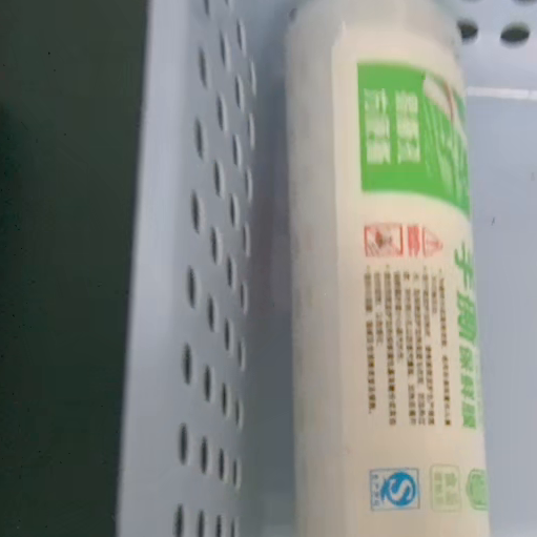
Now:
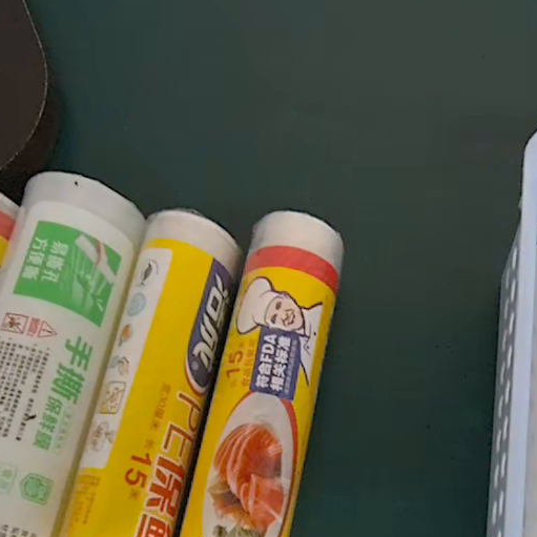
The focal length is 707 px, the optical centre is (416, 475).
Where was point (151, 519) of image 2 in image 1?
out of view
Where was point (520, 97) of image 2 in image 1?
out of view
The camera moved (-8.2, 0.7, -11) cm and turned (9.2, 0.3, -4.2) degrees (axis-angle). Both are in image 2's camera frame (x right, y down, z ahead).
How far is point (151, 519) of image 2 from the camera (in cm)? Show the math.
Same point in image 1: out of view, so can't triangulate
Depth by eye: about 26.1 cm
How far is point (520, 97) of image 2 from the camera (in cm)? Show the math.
Same point in image 1: out of view, so can't triangulate
Depth by eye: about 36.6 cm
